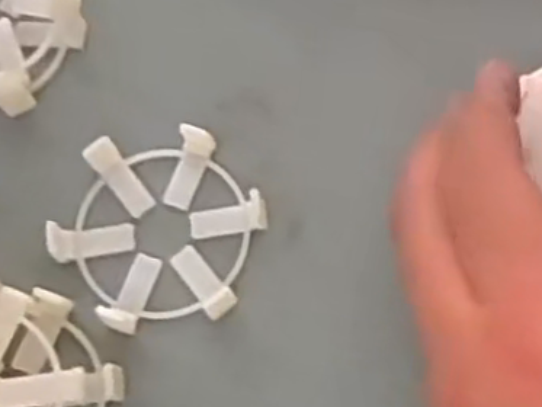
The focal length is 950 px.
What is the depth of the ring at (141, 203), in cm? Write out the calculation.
Edge pixels: (45, 228), (267, 228)
True span ≈ 6.5 cm
Span in pixels = 267 − 45 = 222 px
Depth = focal length × true span / span in pixels = 950 × 6.5 / 222 = 27.8 cm
